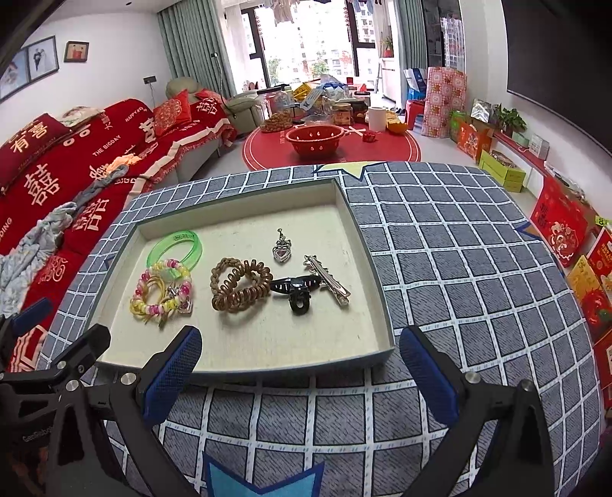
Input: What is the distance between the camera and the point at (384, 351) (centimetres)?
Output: 12.5cm
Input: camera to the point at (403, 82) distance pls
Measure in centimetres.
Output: 218.3cm
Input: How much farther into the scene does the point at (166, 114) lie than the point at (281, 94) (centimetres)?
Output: 51.3cm
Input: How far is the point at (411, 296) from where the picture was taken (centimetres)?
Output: 18.7cm
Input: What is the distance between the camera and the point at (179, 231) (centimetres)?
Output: 29.4cm
